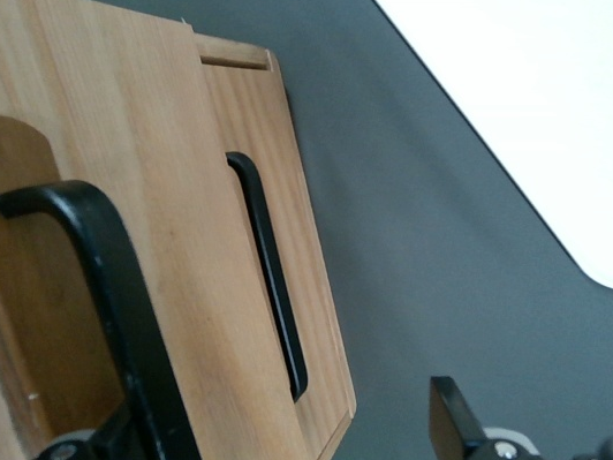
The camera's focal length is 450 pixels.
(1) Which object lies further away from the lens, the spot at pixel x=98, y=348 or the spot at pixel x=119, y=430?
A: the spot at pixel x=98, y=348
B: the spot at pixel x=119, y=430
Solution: A
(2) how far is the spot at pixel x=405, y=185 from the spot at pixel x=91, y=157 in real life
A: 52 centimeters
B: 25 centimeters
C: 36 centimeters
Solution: B
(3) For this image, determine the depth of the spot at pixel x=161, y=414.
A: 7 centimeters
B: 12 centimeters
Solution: B
